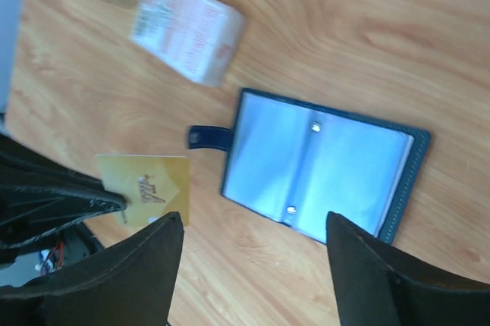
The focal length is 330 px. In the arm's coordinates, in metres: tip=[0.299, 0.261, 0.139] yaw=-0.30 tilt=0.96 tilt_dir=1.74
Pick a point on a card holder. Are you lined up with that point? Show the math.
Card holder: at (320, 159)
Spot straight below the gripper: (332, 195)
Offset right in the image ≈ -0.010 m
Offset up in the image ≈ 0.027 m
Image right, in the arm's axes = (cos(yaw), sin(yaw)) = (cos(-0.30), sin(-0.30)) = (0.955, -0.296)
Image up, in the arm's axes = (-sin(yaw), cos(yaw)) = (0.296, 0.955)
Move = offset right * image right + offset up * image up = -0.010 * (0.955, -0.296) + 0.027 * (0.296, 0.955) = (-0.002, 0.029) m
Target = tip + move = (0.299, 0.261) + (-0.002, 0.029) = (0.297, 0.290) m
Length of the move = sqrt((-0.002)^2 + 0.029^2) = 0.029 m
Lined up (within 0.02 m)? 0.029 >= 0.02, so no
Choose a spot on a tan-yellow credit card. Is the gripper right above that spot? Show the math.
Tan-yellow credit card: at (149, 178)
Spot straight below the gripper: (332, 195)
Offset right in the image ≈ -0.085 m
Offset up in the image ≈ 0.015 m
Image right, in the arm's axes = (cos(yaw), sin(yaw)) = (cos(-0.30), sin(-0.30)) = (0.955, -0.296)
Image up, in the arm's axes = (-sin(yaw), cos(yaw)) = (0.296, 0.955)
Move = offset right * image right + offset up * image up = -0.085 * (0.955, -0.296) + 0.015 * (0.296, 0.955) = (-0.077, 0.039) m
Target = tip + move = (0.299, 0.261) + (-0.077, 0.039) = (0.222, 0.300) m
Length of the move = sqrt((-0.077)^2 + 0.039^2) = 0.086 m
Lined up (within 0.02 m)? 0.086 >= 0.02, so no
